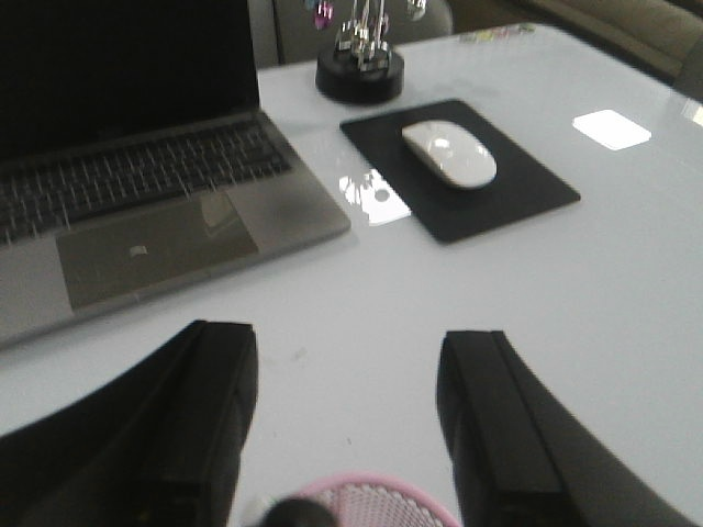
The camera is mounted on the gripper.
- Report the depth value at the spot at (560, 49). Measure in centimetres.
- approx. 78.3 centimetres
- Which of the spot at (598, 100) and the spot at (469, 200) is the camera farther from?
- the spot at (598, 100)
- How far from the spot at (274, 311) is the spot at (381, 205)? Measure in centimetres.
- approx. 15.5 centimetres
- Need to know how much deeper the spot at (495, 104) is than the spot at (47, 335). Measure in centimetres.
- approx. 28.4 centimetres
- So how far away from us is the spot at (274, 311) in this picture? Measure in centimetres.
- approx. 39.4 centimetres
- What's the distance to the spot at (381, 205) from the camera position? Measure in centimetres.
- approx. 49.3 centimetres
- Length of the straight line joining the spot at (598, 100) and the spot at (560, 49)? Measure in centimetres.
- approx. 14.7 centimetres
